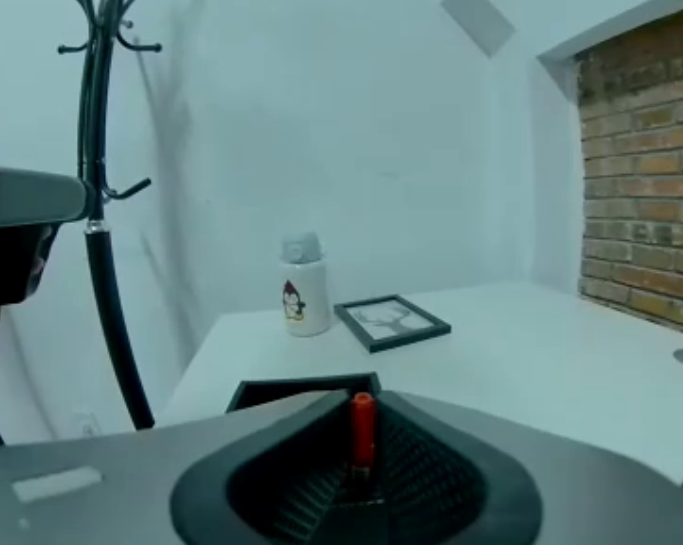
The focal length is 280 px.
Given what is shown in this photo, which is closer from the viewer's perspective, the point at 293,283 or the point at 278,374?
the point at 278,374

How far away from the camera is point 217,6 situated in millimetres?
532

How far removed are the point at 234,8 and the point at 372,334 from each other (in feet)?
2.757

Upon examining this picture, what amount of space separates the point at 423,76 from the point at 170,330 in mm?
948

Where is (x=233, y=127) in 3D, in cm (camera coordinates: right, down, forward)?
(-26.2, -33.9, 61.1)

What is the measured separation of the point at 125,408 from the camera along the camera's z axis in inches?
25.66

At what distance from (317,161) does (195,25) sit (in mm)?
490

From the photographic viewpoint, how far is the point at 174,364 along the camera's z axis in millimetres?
702

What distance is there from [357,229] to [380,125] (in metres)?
0.272

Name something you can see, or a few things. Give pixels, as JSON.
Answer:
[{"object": "slim red pen", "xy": [365, 427]}]

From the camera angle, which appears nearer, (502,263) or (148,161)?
(148,161)

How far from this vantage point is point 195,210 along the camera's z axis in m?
0.637

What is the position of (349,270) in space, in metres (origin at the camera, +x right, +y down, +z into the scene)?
(0.021, -0.005, 0.720)

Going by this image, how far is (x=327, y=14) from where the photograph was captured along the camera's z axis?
577 mm

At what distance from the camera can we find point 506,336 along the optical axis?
15.96 inches

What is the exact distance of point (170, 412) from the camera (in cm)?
28.8

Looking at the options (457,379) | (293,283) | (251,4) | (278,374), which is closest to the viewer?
(457,379)

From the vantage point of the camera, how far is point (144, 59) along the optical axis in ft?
1.757
